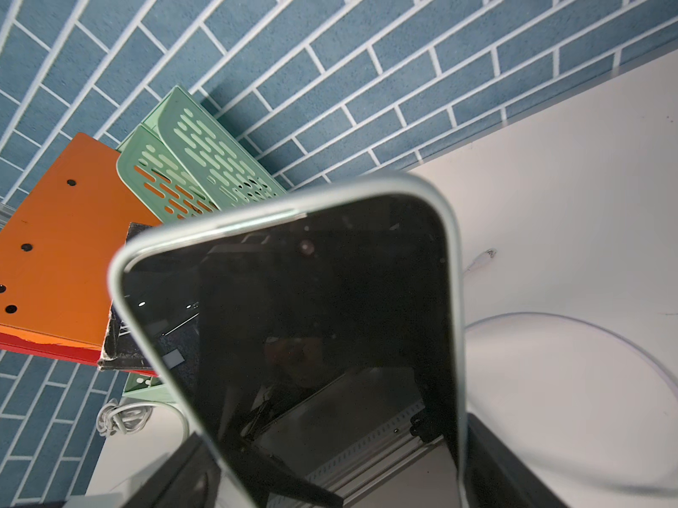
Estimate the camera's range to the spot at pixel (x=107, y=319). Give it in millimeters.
approximately 311 mm
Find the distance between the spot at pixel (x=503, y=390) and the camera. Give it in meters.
approximately 0.264 m
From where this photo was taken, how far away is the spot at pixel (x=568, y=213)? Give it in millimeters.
approximately 311 mm
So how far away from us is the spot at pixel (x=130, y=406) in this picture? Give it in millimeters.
approximately 482 mm
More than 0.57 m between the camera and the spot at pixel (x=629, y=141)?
no
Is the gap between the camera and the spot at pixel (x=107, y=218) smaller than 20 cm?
no
